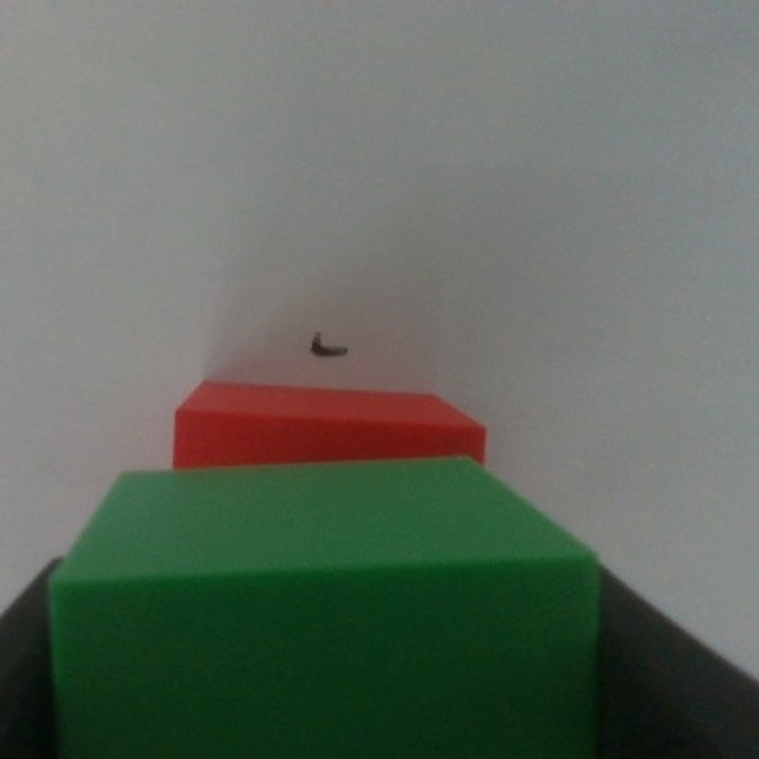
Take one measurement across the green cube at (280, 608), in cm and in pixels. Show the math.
Physical size ~ 5.3 cm
Opposite edges: (51, 608), (595, 608)
Size in the image = 595 - 51 = 544 px
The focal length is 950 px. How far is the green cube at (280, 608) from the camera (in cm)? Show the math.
Distance from the camera = focal length * physical size / size in the image = 950 * 5.3 / 544 = 9.3 cm
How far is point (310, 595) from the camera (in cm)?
8.7
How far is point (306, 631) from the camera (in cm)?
8.6
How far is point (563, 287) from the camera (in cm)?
19.3
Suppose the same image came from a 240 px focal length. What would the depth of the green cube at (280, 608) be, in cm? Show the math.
Distance from the camera = focal length * physical size / size in the image = 240 * 5.3 / 544 = 2.3 cm
